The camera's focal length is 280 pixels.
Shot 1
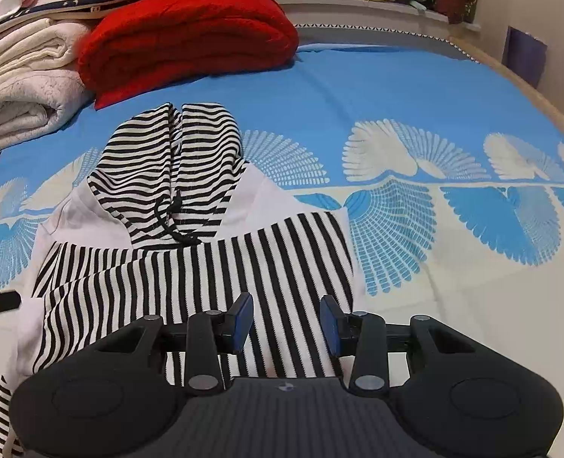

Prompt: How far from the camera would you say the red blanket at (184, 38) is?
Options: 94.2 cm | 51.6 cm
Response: 51.6 cm

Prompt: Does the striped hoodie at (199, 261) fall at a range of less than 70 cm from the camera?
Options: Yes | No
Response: Yes

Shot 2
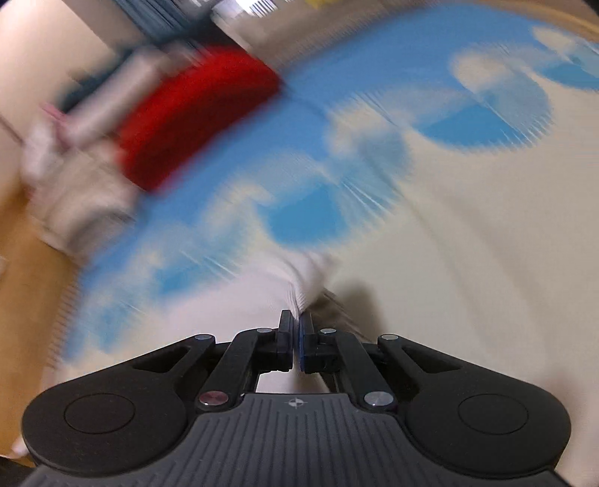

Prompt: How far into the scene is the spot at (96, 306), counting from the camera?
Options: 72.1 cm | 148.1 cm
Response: 72.1 cm

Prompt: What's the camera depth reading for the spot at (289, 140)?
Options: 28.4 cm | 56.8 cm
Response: 56.8 cm

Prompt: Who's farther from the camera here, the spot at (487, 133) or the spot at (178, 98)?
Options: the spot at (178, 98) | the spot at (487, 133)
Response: the spot at (178, 98)

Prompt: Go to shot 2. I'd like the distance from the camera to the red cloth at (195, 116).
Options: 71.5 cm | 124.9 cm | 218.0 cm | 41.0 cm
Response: 71.5 cm

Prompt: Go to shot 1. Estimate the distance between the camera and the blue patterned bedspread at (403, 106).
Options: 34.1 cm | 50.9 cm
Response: 50.9 cm

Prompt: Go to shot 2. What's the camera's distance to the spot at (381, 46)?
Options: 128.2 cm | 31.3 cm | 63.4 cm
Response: 63.4 cm

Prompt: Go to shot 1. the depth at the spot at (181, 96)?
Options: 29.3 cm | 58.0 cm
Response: 58.0 cm

